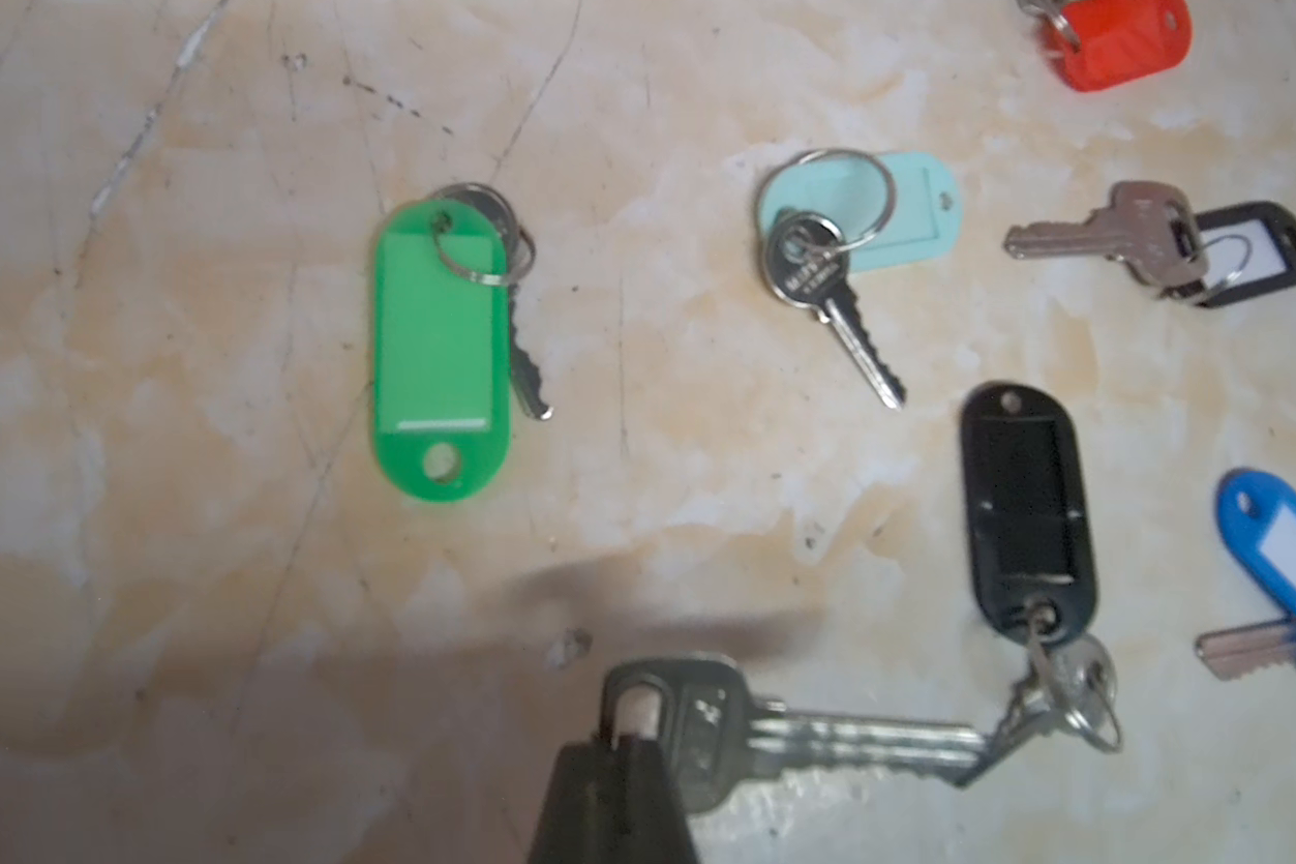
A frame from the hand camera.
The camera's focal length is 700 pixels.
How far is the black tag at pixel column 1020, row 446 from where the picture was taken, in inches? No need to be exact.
6
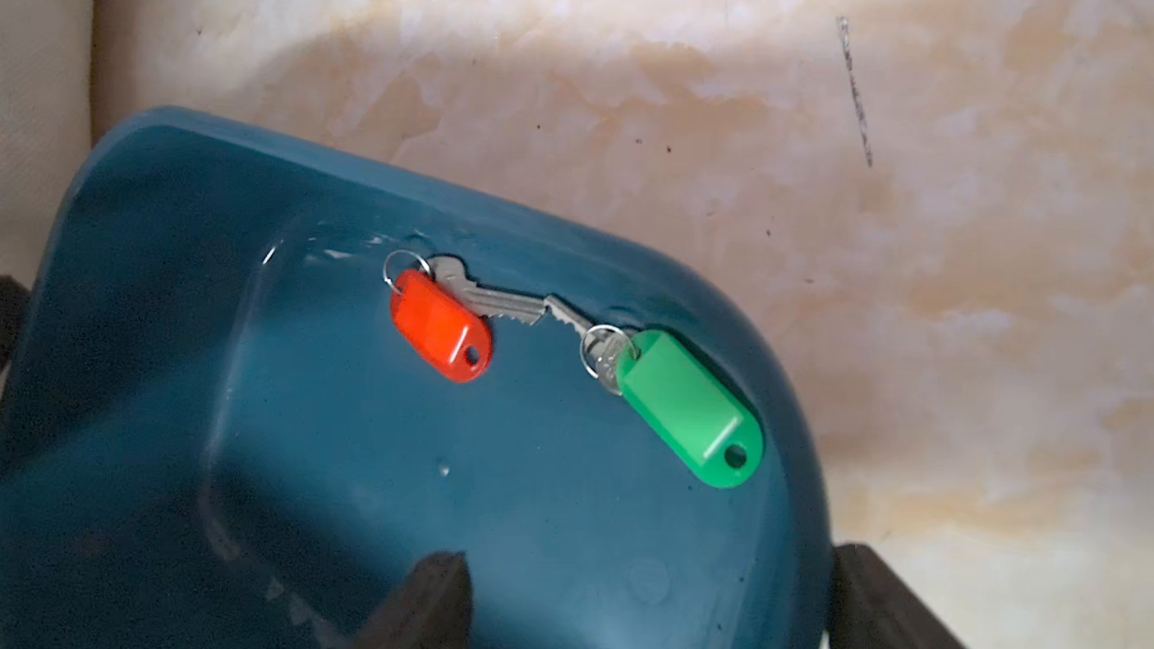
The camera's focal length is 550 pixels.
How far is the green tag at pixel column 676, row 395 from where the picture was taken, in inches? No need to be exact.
6
